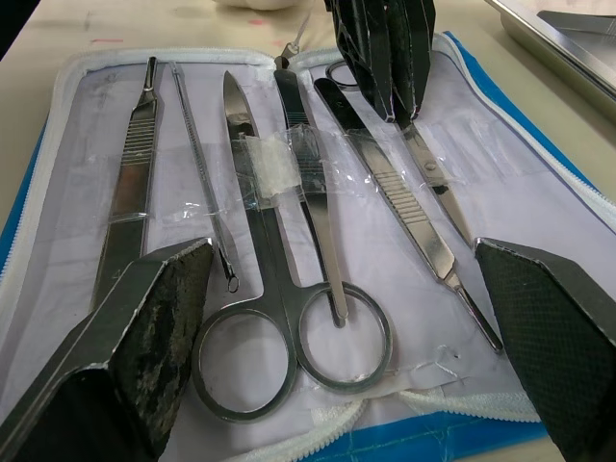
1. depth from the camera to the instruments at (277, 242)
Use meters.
0.107 m
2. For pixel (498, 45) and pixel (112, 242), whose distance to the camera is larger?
Pixel (498, 45)
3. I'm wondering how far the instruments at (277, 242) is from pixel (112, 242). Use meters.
0.045 m
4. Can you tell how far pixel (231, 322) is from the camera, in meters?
0.093 m
